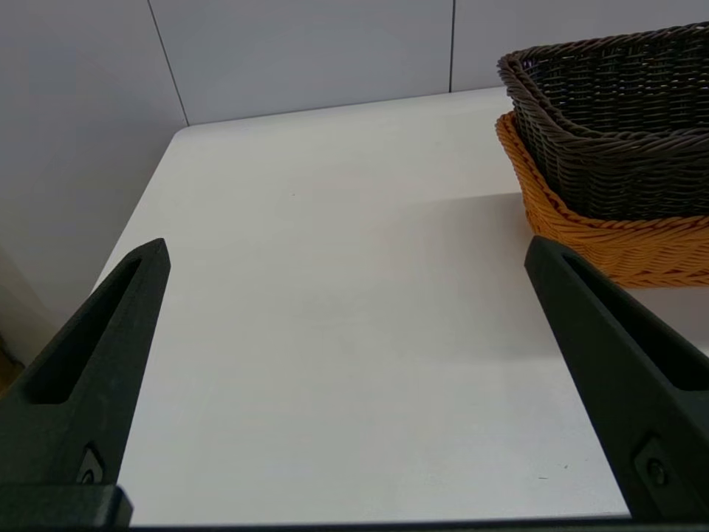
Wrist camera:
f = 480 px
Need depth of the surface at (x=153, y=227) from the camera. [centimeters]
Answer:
51.7 centimeters
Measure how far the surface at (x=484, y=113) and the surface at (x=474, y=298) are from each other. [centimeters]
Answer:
36.1 centimeters
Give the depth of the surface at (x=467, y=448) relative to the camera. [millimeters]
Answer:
304 millimeters
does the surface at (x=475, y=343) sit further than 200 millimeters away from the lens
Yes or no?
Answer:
yes
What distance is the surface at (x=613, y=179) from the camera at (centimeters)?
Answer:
32.1 centimeters
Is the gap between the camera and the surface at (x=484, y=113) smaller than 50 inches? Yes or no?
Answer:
yes
